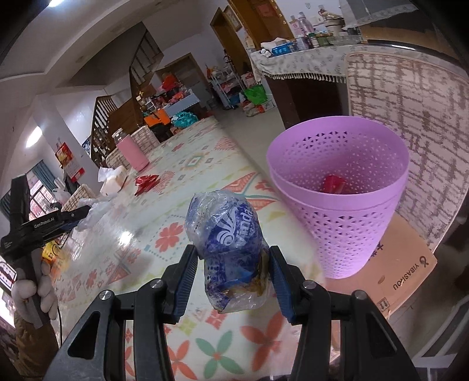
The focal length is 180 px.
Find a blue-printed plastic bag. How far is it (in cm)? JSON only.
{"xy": [222, 222], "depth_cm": 10.7}
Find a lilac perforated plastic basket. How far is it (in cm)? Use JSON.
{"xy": [359, 150], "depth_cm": 26.1}
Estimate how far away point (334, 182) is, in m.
0.316
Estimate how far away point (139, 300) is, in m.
0.062
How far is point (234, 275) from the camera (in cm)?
9.9
